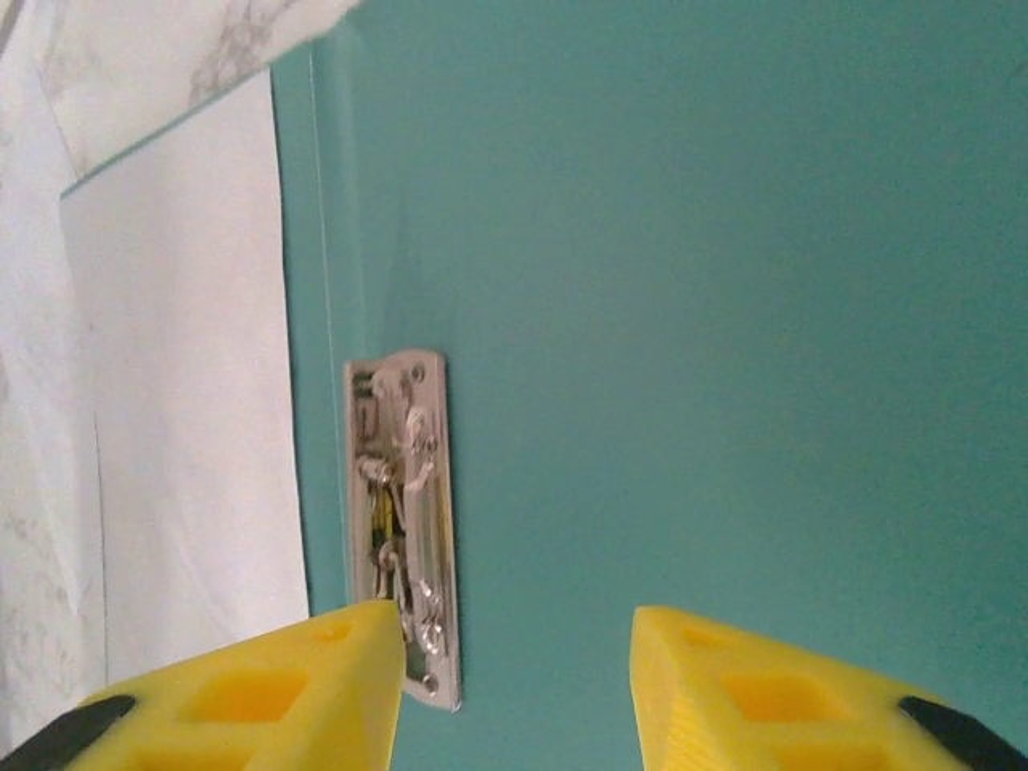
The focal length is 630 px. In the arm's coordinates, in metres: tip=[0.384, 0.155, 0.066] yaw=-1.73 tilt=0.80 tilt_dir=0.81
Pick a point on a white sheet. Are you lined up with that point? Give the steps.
White sheet: pixel (172, 233)
Going straight down, the gripper lands at: (673, 562)
Error right in the picture ~ -0.237 m
Error up in the picture ~ 0.104 m
Picture right, in the arm's axes = (cos(yaw), sin(yaw)) = (cos(-1.73), sin(-1.73)) = (-0.159, -0.987)
Picture up, in the arm's axes = (-sin(yaw), cos(yaw)) = (0.987, -0.159)
Move = error right * picture right + error up * picture up = -0.237 * (-0.159, -0.987) + 0.104 * (0.987, -0.159) = (0.140, 0.217) m
New position = tip + move = (0.384, 0.155) + (0.140, 0.217) = (0.524, 0.372) m
Length of the move = sqrt(0.140**2 + 0.217**2) = 0.258 m
Lined up (within 0.02 m)? 0.258 >= 0.02, so no
